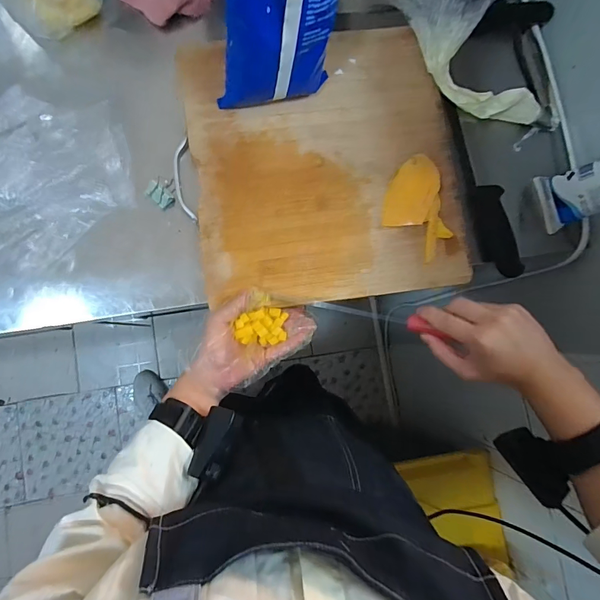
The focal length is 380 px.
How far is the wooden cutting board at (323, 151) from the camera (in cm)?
49.4
